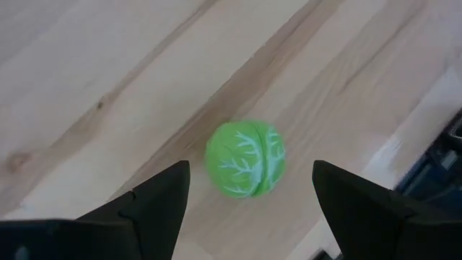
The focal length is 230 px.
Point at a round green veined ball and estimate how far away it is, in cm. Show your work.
Pixel: (244, 150)
Edges: (205, 159), (284, 159)
Size in the image = 284 - 205 = 79 px
Physical size ≈ 4.9 cm
Distance = focal length · physical size / size in the image = 230 · 4.9 / 79 = 14.3 cm
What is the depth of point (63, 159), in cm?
14.3
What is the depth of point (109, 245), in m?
0.048
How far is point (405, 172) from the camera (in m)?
0.224
